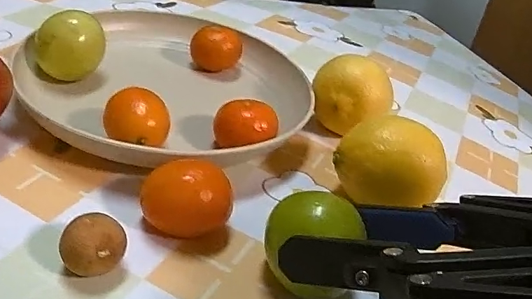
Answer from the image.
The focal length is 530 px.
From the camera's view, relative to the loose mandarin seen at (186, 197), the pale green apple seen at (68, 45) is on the left.
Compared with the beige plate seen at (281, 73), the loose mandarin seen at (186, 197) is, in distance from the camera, closer.
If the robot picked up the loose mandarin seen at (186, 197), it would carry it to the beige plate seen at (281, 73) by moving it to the right in the frame.
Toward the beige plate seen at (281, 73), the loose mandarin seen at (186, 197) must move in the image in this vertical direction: up.
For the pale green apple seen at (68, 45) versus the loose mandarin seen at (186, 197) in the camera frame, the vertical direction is up.
